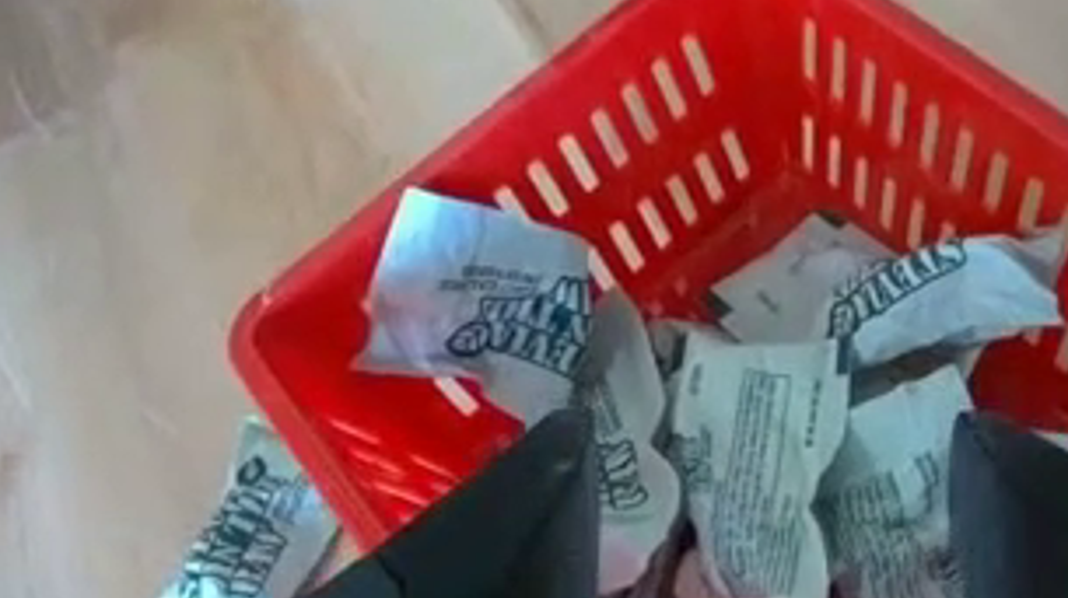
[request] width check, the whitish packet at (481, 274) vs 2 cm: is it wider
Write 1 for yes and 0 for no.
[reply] 1
